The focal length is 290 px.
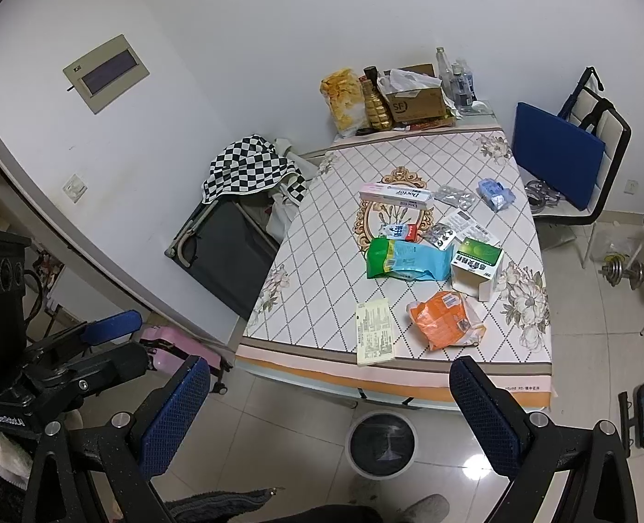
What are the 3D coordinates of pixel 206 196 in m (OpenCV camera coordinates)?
(-0.566, -0.321, 1.298)

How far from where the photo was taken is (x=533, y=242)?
19.24 inches

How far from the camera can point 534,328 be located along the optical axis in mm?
394

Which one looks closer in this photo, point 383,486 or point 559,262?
point 383,486

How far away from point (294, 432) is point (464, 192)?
3.837ft

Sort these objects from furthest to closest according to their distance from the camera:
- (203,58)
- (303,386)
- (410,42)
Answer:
1. (203,58)
2. (410,42)
3. (303,386)

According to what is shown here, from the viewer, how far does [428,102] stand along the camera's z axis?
0.830m

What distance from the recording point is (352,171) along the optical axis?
0.905m

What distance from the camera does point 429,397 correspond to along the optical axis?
416mm

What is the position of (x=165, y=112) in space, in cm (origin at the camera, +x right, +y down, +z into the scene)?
(-76.1, -73.6, 110.1)

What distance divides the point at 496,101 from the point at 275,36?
37.99 inches

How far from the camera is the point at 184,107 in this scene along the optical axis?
118.6 centimetres

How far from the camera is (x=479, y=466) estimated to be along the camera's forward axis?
0.736m

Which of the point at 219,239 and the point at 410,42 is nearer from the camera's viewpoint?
the point at 410,42

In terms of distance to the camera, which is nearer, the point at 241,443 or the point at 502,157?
the point at 502,157

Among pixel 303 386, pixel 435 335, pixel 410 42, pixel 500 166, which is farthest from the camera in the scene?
pixel 410 42

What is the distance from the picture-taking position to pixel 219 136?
1400 millimetres

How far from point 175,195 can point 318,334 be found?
105.1cm

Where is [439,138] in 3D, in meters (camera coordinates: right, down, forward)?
(0.391, -0.420, 0.842)

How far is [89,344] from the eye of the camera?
0.516 ft

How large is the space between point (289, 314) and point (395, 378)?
0.958 ft

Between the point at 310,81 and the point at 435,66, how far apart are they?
54.6 cm

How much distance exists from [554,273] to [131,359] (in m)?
1.557
